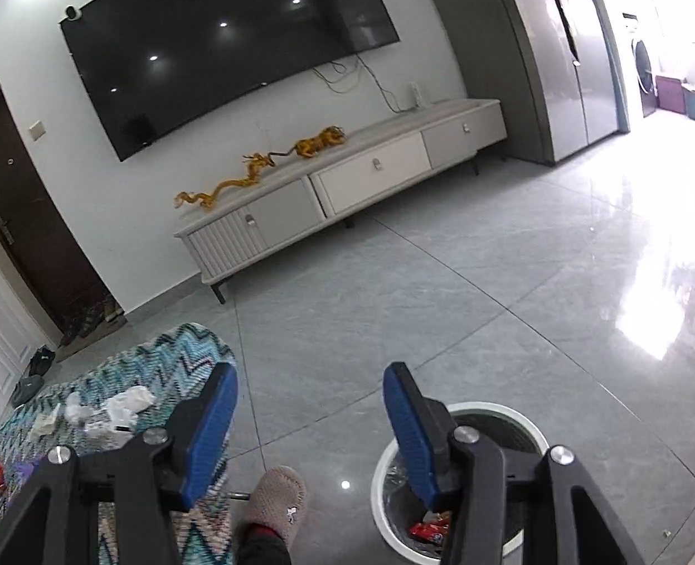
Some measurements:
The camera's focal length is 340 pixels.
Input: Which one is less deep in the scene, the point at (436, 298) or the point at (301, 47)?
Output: The point at (436, 298)
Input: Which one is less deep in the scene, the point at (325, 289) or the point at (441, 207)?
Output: The point at (325, 289)
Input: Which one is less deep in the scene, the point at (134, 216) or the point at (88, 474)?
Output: The point at (88, 474)
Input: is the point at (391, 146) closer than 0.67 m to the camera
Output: No
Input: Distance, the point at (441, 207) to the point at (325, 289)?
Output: 0.70 m
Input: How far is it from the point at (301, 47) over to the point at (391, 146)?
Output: 0.66 m
